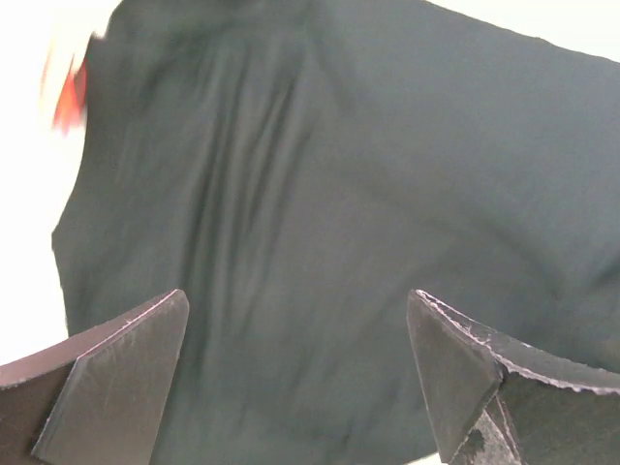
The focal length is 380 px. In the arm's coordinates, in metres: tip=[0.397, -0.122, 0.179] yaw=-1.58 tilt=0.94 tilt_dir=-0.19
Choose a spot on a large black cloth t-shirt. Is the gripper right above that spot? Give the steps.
Large black cloth t-shirt: at (300, 162)
Where the gripper would land: (253, 281)
Offset right in the picture ≈ 0.039 m
Offset up in the picture ≈ 0.100 m
Picture right, in the arm's axes = (cos(yaw), sin(yaw)) = (cos(-1.58), sin(-1.58)) = (-0.009, -1.000)
Picture up, in the arm's axes = (-sin(yaw), cos(yaw)) = (1.000, -0.009)
Move = offset right * picture right + offset up * picture up = 0.039 * (-0.009, -1.000) + 0.100 * (1.000, -0.009) = (0.100, -0.040) m
Goal = tip + move = (0.397, -0.122) + (0.100, -0.040) = (0.497, -0.162) m
Length of the move = sqrt(0.100^2 + (-0.040)^2) = 0.108 m
Lined up (within 0.02 m)? 0.108 >= 0.02, so no
